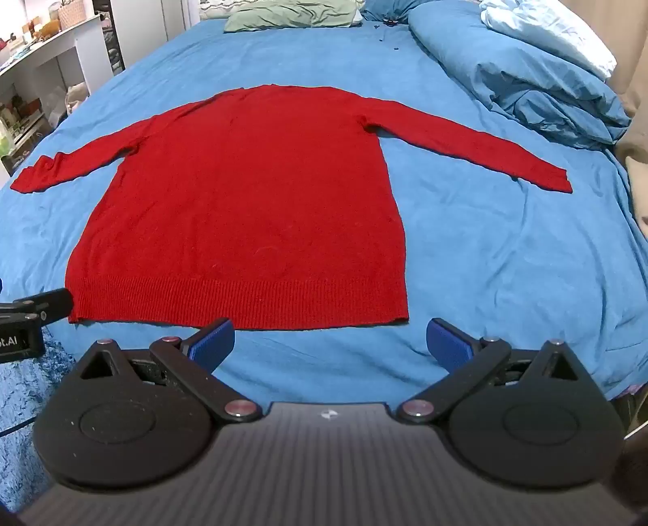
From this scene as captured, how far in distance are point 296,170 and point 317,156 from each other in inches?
1.87

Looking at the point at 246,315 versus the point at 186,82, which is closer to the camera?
the point at 246,315

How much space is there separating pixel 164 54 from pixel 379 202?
49.21 inches

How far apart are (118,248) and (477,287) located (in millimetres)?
416

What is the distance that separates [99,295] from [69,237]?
15.1cm

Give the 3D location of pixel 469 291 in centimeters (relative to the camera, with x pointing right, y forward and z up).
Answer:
(14.8, 28.9, -3.7)

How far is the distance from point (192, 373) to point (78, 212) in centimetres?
45.5

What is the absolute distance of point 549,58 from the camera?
44.5 cm

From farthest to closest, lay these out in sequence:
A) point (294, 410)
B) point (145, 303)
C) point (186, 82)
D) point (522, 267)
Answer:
point (186, 82) → point (522, 267) → point (145, 303) → point (294, 410)

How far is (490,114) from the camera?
0.583 metres

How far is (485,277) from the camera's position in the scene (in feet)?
0.992

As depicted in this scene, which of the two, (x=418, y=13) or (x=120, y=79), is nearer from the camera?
(x=120, y=79)

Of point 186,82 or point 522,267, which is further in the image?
point 186,82

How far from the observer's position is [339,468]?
0.140 ft

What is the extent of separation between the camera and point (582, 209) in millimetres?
388

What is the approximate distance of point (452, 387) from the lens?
0.064 meters

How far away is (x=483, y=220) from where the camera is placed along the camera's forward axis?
0.363m

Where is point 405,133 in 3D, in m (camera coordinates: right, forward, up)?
(0.135, 0.482, 0.214)

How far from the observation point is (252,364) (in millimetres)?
232

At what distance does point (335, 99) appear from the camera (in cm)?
56.9

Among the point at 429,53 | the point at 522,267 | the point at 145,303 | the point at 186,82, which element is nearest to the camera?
the point at 145,303

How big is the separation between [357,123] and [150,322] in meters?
0.455

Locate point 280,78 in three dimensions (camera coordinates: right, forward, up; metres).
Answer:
(-0.127, 0.702, 0.479)
